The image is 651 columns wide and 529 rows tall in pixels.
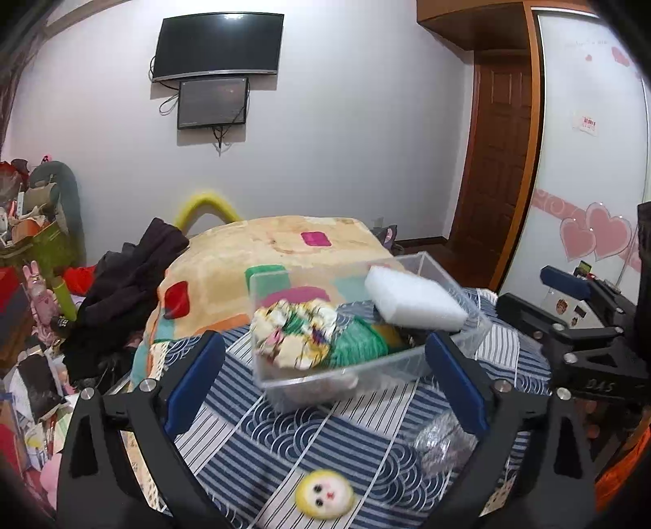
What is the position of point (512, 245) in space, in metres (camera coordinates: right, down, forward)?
(1.021, -0.094, 1.091)

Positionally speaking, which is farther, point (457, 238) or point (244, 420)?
point (457, 238)

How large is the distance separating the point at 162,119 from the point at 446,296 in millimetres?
1559

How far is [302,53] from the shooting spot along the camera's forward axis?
113.3 centimetres

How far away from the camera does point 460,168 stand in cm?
199.4

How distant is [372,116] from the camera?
4.970 ft

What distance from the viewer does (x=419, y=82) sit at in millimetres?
1488

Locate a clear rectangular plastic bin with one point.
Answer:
(366,358)

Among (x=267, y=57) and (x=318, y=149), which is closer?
(x=267, y=57)

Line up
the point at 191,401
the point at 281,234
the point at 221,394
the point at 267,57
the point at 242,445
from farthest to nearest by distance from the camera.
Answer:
the point at 267,57 > the point at 281,234 > the point at 221,394 > the point at 242,445 > the point at 191,401

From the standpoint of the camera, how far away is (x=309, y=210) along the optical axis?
66.57 inches

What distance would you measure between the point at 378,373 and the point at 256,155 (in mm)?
1452

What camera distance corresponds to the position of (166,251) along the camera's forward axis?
2.204ft

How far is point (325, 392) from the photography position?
0.713 ft

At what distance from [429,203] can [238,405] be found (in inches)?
89.02

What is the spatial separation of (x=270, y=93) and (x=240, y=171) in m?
0.518

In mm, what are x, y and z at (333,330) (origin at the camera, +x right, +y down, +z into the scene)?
(6, 58, 210)

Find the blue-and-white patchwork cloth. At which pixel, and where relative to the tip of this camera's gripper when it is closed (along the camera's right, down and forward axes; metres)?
[309,444], offset (-0.016, 0.147, 0.072)

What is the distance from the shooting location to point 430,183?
2.002 meters
